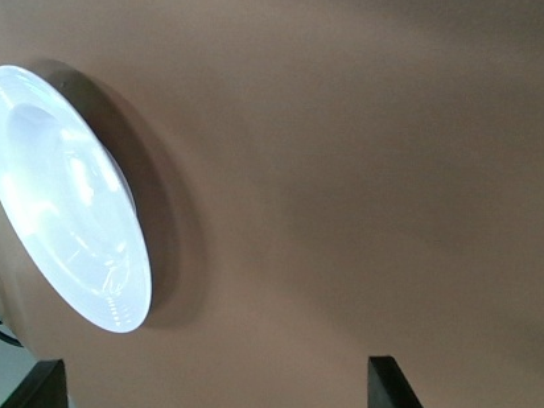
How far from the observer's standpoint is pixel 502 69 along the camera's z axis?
0.173m

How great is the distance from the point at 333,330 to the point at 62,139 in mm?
253

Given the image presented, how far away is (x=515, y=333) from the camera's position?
214mm

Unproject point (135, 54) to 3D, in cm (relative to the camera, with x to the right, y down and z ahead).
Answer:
(-8.2, -8.9, 29.8)

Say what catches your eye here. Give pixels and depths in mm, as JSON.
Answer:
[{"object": "plate", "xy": [66, 197], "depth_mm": 425}]

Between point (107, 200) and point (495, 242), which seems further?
point (107, 200)

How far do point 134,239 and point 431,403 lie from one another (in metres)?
0.194

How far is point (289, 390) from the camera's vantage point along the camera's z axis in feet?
1.120

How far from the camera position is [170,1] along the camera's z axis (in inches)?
10.26

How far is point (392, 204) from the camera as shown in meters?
0.226

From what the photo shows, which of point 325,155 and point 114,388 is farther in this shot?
point 114,388

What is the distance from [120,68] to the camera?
314mm

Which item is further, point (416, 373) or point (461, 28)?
point (416, 373)

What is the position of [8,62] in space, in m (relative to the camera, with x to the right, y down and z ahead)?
(-0.222, -0.119, 0.414)

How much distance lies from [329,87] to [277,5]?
0.042 meters

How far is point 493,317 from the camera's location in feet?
0.715

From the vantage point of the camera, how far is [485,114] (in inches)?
7.22
